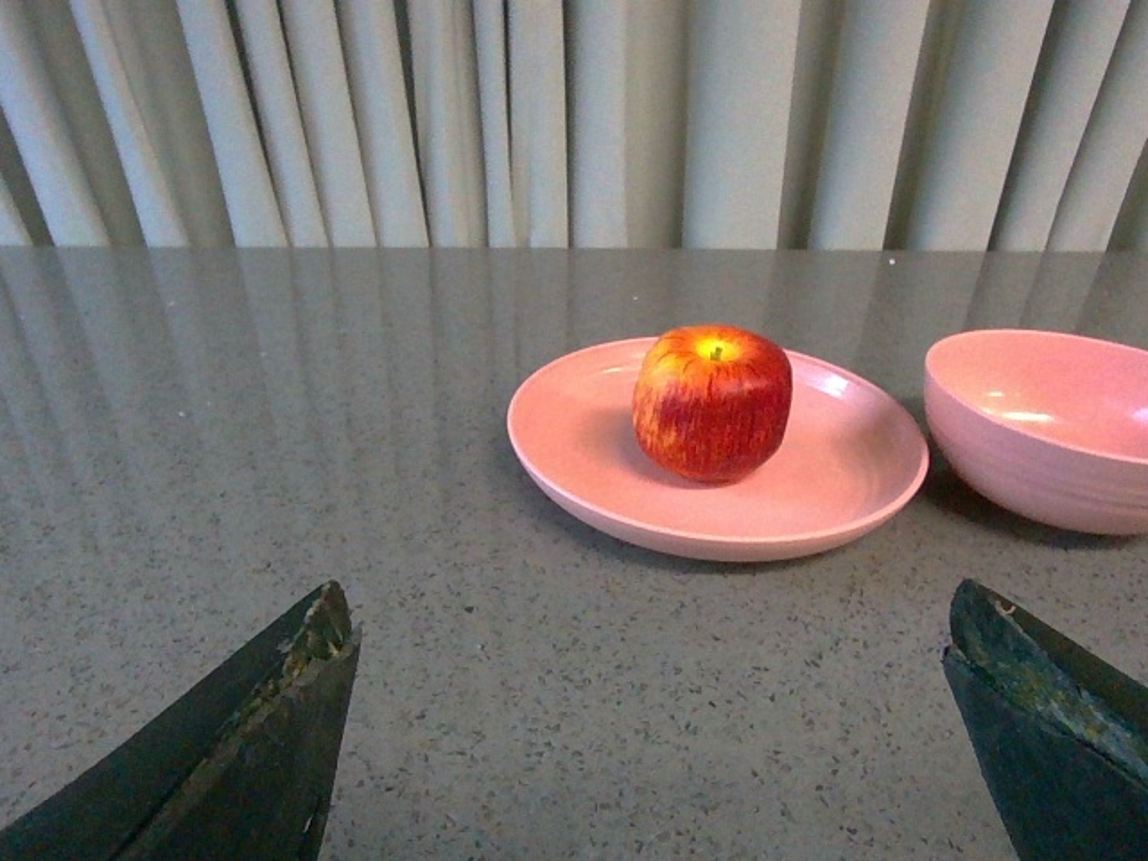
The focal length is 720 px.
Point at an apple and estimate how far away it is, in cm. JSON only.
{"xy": [714, 384], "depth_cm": 29.4}
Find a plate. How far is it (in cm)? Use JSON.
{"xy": [847, 467], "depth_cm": 34.3}
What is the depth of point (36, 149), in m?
0.67
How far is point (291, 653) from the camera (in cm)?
8.1
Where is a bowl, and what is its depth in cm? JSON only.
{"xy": [1034, 413], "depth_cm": 37.1}
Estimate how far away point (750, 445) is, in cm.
30.4
